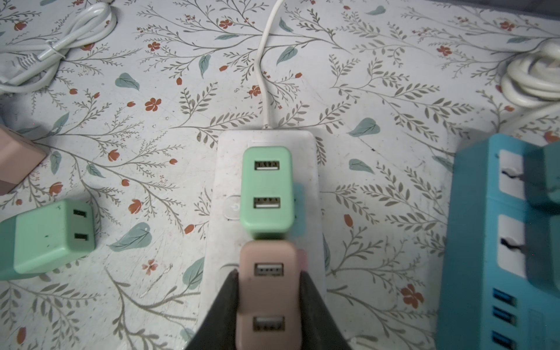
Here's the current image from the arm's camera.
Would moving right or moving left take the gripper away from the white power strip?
Right

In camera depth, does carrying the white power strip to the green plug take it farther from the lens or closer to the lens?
Closer

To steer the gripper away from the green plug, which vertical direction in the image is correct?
Down

